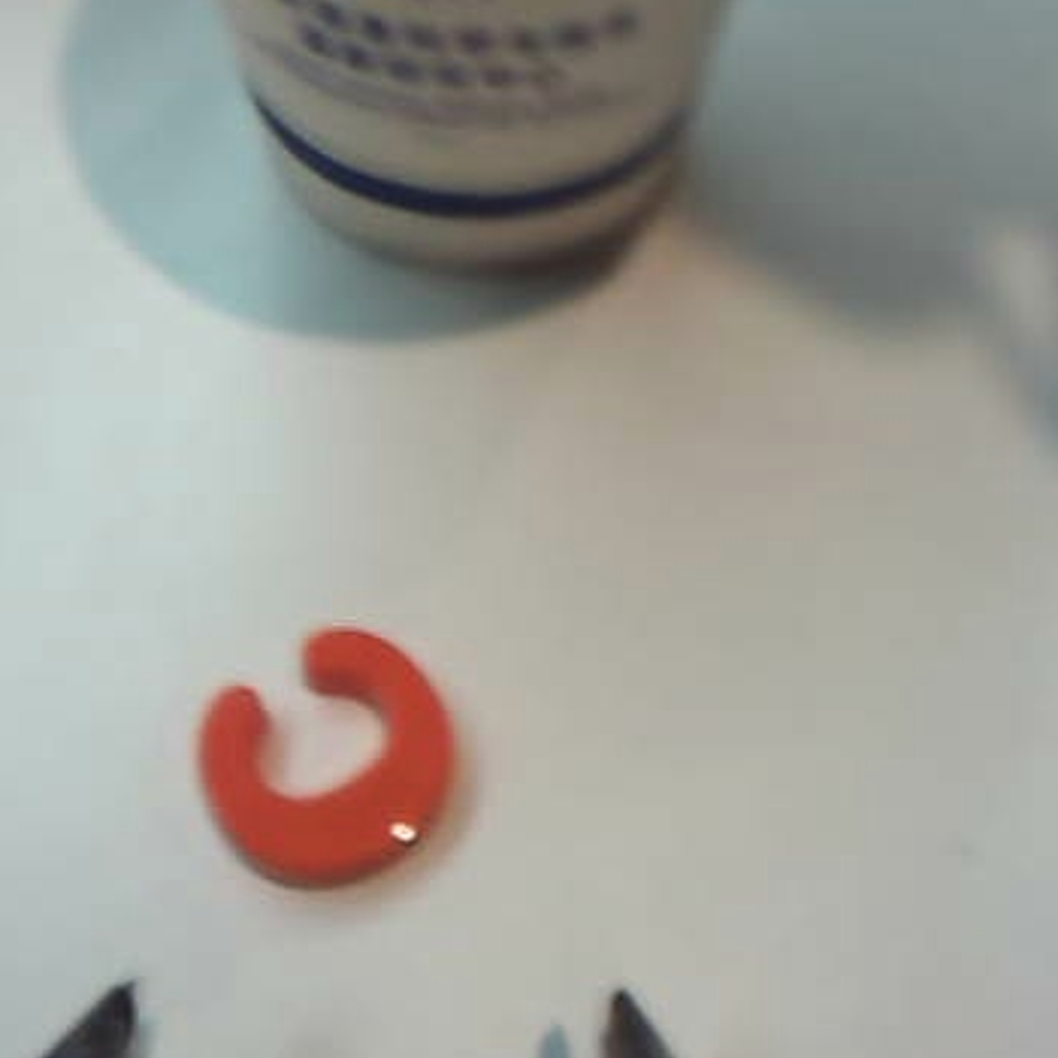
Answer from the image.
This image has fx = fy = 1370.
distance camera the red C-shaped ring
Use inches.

As far as I can tell, the red C-shaped ring is 4.9 inches from the camera.

